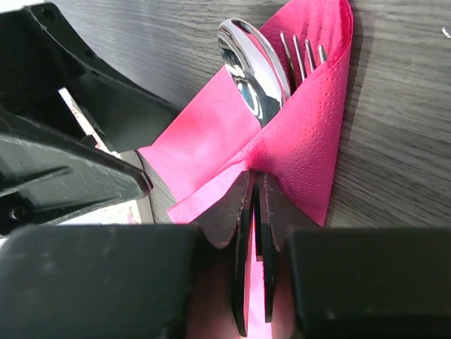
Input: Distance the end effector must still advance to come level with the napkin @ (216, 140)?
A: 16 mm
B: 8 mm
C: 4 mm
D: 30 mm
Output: D
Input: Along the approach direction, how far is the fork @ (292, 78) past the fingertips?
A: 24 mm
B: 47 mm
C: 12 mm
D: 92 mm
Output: C
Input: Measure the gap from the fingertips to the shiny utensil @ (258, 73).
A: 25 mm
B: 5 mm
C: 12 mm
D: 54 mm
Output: D
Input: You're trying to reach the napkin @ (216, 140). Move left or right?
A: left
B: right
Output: A
